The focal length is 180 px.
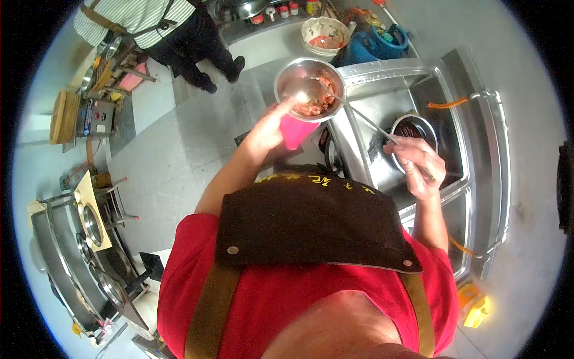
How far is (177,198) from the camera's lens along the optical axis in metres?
1.385

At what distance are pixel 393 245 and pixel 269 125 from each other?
12.08 inches

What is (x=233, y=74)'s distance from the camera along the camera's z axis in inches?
45.52

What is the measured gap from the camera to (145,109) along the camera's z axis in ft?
3.905

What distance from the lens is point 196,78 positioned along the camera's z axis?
1144 mm

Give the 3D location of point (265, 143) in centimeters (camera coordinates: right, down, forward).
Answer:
(-5.4, -9.2, 37.2)

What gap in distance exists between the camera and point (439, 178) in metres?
0.201

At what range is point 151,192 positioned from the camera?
1339 millimetres

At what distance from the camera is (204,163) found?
132.0cm

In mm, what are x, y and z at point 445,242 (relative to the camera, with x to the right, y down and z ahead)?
(327, 116, 274)

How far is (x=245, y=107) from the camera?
121.6cm

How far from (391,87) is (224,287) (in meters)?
0.931

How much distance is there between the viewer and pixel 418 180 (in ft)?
0.738

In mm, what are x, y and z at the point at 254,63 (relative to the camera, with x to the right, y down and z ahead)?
(-282, -946, 1145)

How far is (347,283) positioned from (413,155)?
7.17 inches
